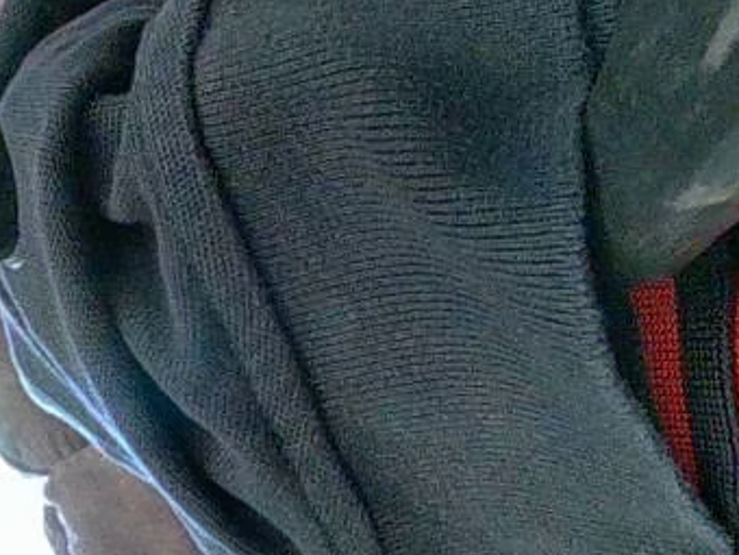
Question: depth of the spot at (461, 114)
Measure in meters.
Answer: About 0.097 m

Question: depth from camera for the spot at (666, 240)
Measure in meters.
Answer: About 0.087 m

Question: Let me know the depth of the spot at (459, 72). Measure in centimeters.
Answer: About 9.7 cm

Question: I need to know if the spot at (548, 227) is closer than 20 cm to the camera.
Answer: Yes

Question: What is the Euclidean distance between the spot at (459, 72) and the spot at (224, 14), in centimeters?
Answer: About 3.2 cm

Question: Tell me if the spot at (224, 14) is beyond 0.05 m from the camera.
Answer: Yes

